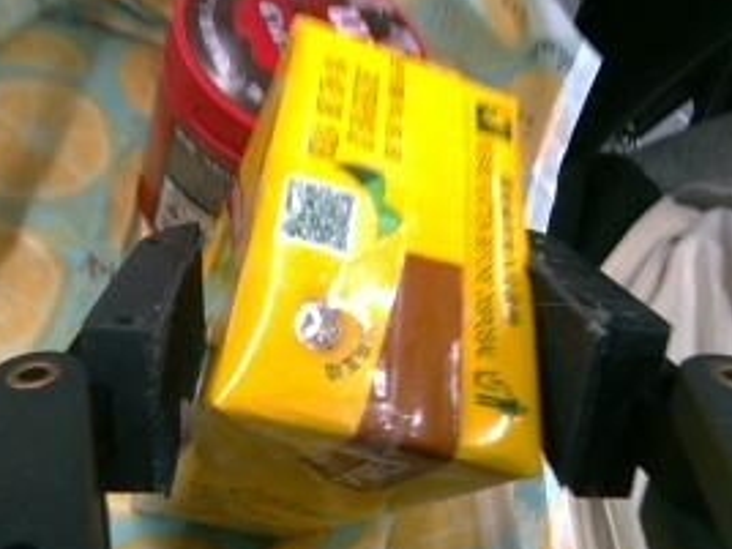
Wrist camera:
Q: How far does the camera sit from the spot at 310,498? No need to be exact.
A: 4 inches
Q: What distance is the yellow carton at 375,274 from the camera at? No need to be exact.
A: 3 inches
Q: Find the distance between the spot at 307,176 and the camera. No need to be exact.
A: 3 inches
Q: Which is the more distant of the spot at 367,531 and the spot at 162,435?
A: the spot at 367,531
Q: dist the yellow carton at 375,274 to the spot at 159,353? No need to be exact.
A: 1 inch
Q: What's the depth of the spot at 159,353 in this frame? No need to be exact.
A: 3 inches
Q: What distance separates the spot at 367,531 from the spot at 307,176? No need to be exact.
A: 3 inches
